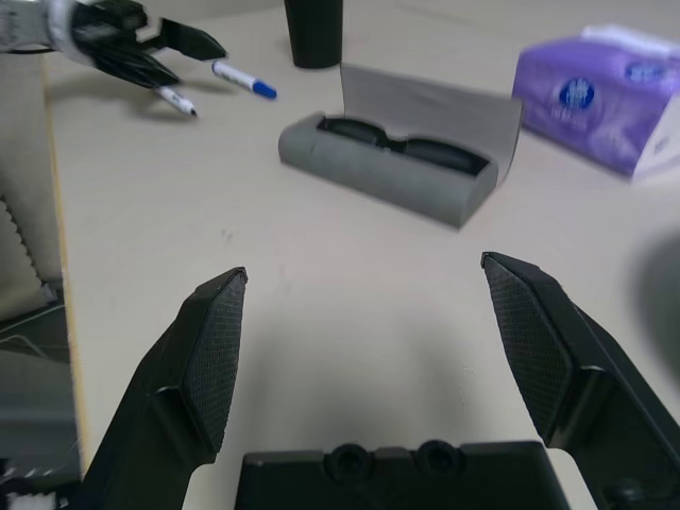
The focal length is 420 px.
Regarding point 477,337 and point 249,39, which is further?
point 249,39

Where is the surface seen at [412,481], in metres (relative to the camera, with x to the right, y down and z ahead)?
(0.011, 0.033, 0.061)

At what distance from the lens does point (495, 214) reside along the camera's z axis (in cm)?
28.3

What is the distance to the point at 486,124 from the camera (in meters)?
0.31

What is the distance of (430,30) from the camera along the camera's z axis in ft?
1.94

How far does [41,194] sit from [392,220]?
114.5cm

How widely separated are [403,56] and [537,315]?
19.62 inches

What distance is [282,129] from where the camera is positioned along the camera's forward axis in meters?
0.39

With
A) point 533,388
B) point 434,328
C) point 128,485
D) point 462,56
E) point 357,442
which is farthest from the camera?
point 462,56

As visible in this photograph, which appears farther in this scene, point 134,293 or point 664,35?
point 664,35

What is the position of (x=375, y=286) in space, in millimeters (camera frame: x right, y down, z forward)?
(23, 18, 240)

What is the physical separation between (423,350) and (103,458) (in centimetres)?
16.3

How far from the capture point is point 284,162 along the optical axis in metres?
0.34

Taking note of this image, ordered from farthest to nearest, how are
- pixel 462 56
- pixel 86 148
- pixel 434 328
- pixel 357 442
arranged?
pixel 462 56, pixel 86 148, pixel 434 328, pixel 357 442

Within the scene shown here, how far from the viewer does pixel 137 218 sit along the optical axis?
29.8 centimetres

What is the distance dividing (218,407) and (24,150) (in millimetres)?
1206

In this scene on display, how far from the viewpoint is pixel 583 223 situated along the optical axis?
10.78 inches

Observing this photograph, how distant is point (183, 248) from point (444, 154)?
0.611 ft

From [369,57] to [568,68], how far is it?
272 millimetres

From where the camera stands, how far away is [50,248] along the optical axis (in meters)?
1.17

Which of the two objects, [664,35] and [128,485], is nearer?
[128,485]

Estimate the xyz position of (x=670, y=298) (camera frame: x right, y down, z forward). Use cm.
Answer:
(18.4, 2.4, 22.6)

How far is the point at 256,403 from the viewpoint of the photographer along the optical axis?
0.624 feet
